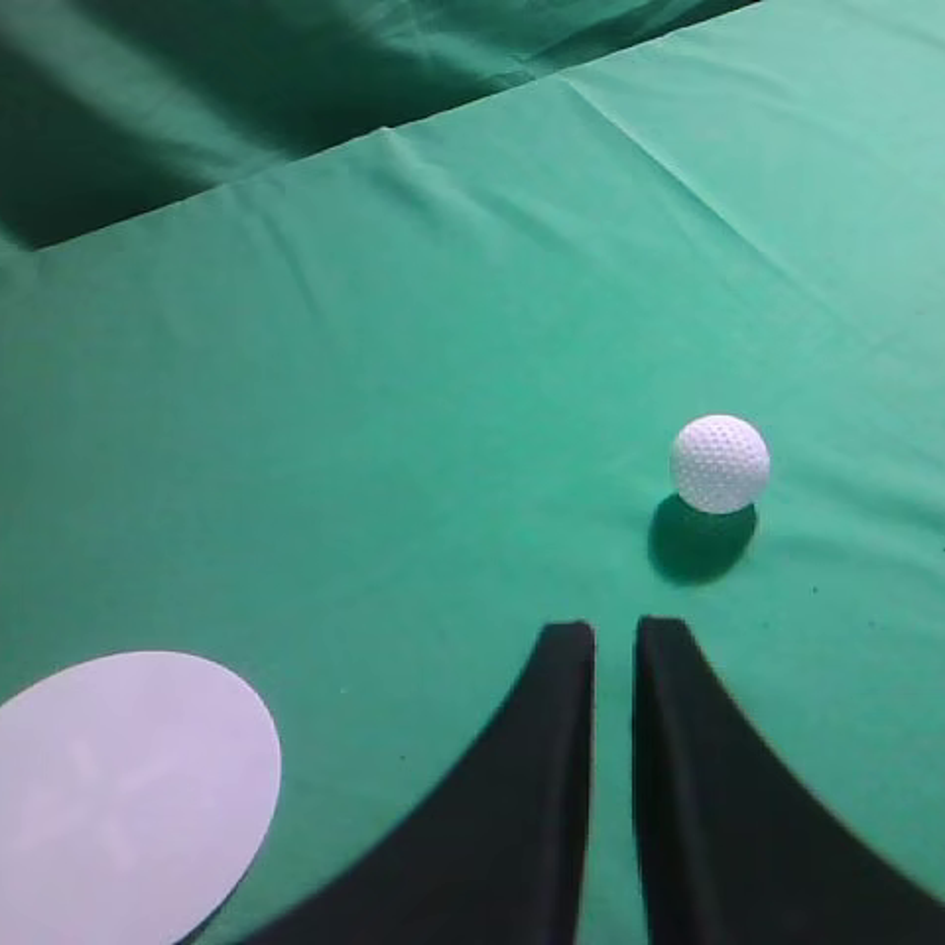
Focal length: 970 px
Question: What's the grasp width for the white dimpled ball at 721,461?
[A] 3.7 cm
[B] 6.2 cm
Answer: [A]

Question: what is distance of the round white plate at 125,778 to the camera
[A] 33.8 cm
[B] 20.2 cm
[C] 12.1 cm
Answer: [A]

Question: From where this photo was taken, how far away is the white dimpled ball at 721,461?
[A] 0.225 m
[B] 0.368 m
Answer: [B]

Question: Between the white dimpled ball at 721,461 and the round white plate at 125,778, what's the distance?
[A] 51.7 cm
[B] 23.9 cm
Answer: [B]

